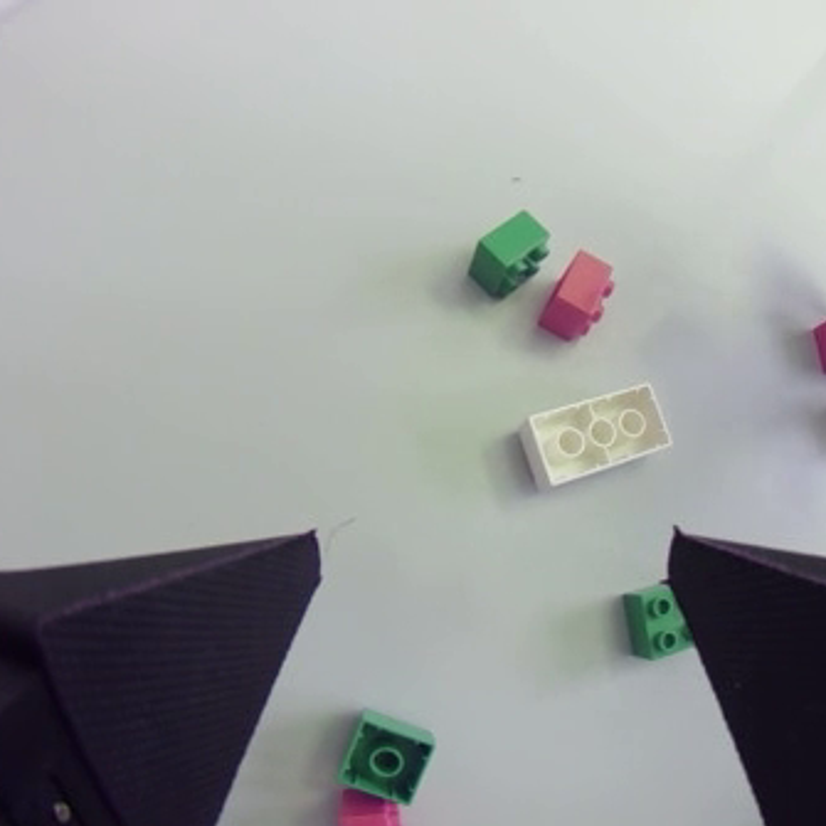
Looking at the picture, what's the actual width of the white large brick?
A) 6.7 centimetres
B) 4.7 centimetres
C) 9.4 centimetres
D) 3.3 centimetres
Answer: D) 3.3 centimetres
